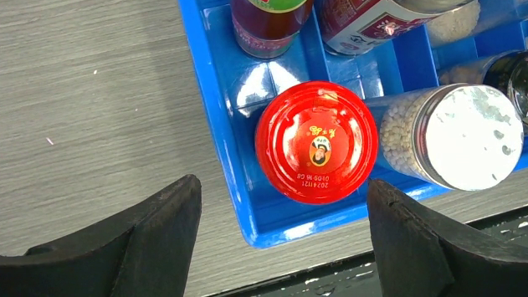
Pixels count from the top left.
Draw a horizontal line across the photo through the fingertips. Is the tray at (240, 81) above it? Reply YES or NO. YES.
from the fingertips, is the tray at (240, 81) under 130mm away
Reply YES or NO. NO.
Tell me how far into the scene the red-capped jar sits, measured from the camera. 190mm.
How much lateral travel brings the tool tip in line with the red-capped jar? Right 17mm.
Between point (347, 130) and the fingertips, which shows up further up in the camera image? Point (347, 130).
